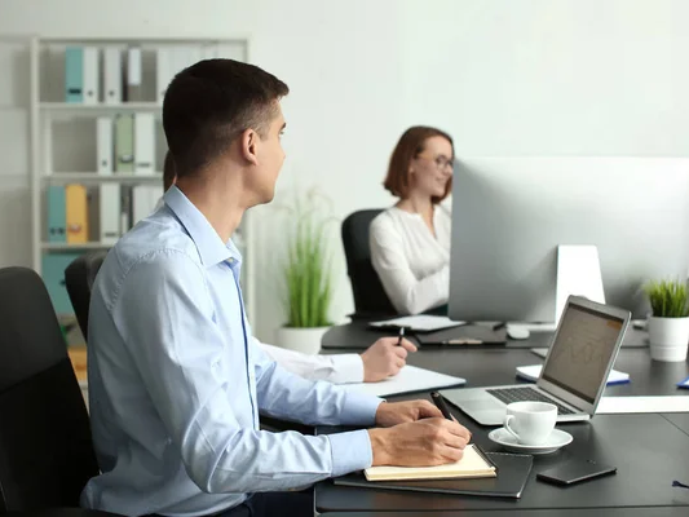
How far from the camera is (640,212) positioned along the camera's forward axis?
2115 mm

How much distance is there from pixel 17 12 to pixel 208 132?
3.95m

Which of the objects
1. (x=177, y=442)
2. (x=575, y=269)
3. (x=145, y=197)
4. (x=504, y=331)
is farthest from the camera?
(x=145, y=197)

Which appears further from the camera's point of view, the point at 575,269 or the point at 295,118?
the point at 295,118

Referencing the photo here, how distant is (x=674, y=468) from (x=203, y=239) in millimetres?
794

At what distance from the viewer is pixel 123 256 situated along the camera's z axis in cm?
127

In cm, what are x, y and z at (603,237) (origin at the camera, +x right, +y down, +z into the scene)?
(64, -5, 211)

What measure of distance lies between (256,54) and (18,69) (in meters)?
1.33

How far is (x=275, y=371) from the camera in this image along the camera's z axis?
1.68 meters

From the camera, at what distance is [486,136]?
189 inches

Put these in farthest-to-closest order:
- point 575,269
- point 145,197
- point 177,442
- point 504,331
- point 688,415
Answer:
point 145,197
point 504,331
point 575,269
point 688,415
point 177,442

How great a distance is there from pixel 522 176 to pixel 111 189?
3.01 meters

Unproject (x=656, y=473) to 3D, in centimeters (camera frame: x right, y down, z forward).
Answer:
(45, 31, 122)

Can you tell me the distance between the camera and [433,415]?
4.86 ft

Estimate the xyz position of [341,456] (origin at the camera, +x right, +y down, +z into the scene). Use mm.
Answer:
(-4, 283, 1213)

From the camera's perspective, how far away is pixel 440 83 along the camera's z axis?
4.79m

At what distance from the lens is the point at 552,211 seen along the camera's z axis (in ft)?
6.90

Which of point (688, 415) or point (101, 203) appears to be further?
point (101, 203)

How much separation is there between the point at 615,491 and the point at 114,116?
13.3 ft

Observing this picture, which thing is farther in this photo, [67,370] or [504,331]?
[504,331]

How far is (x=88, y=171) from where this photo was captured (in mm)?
4860

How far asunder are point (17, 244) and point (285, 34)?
1.93m

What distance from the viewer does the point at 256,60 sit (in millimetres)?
4799
